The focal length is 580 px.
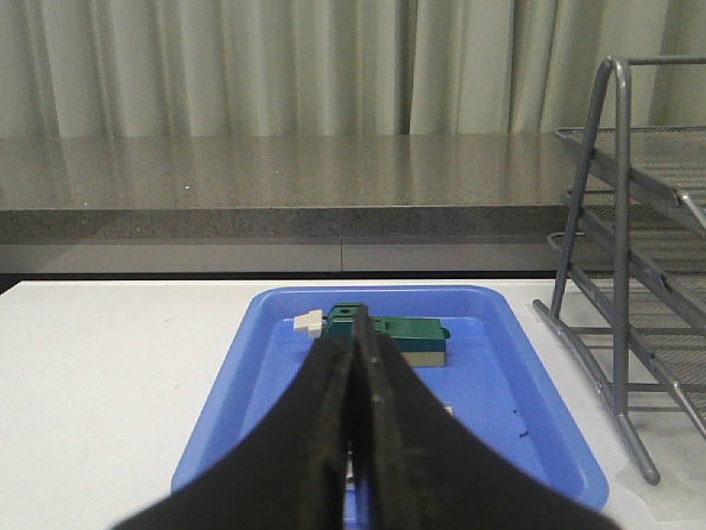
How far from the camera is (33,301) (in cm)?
69.4

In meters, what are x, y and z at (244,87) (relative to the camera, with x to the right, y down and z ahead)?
(-0.225, -0.368, 1.194)

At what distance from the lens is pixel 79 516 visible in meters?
0.38

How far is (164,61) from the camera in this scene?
1.21 m

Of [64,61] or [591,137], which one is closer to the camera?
[591,137]

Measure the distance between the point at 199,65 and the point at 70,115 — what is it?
0.31m

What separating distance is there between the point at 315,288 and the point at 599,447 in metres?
0.32

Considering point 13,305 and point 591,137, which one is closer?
point 591,137

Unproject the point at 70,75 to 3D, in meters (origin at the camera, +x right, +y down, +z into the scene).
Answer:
(-0.593, -0.398, 1.215)

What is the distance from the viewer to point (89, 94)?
1.24 meters

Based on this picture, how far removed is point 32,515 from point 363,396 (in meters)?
0.37

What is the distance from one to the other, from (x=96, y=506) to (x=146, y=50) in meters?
1.04

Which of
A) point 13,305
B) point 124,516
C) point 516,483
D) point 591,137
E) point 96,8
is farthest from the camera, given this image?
point 96,8

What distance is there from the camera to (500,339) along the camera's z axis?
0.55m

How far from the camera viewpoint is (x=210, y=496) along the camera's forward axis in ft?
0.22

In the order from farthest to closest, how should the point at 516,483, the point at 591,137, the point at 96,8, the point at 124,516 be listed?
1. the point at 96,8
2. the point at 591,137
3. the point at 124,516
4. the point at 516,483

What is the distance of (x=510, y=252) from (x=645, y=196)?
315 mm

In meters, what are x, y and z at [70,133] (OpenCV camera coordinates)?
(-0.618, -0.288, 1.271)

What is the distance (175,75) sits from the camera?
47.82 inches

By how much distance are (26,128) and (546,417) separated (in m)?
1.28

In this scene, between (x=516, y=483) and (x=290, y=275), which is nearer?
(x=516, y=483)

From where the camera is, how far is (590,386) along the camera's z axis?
1.650 ft

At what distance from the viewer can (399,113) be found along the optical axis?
119.6 centimetres
